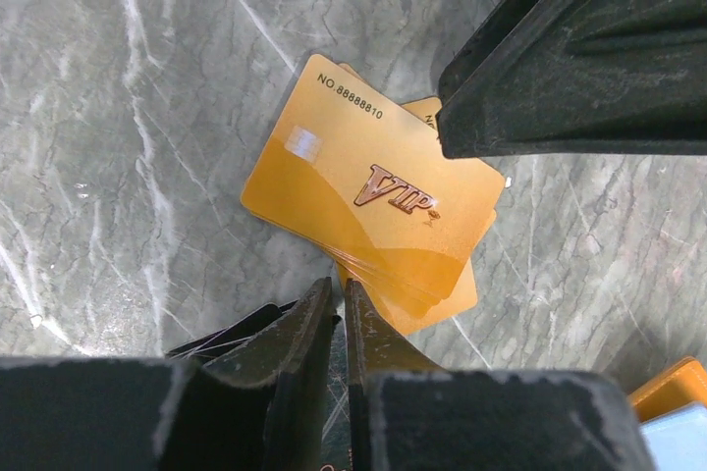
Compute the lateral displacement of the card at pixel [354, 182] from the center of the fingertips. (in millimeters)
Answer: right by 6
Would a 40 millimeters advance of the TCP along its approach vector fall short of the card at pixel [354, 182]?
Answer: no
